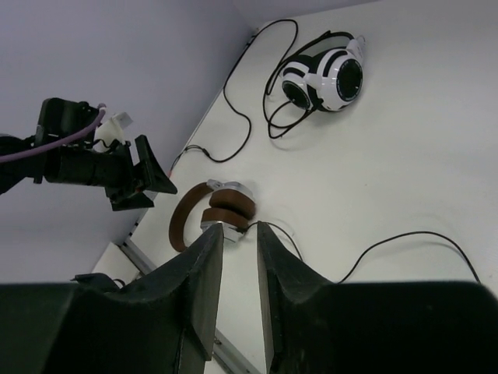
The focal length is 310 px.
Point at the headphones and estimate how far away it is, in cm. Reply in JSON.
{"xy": [322, 82], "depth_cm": 48.1}
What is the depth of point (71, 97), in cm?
67.0
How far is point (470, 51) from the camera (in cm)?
44.4
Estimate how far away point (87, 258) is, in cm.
78.0
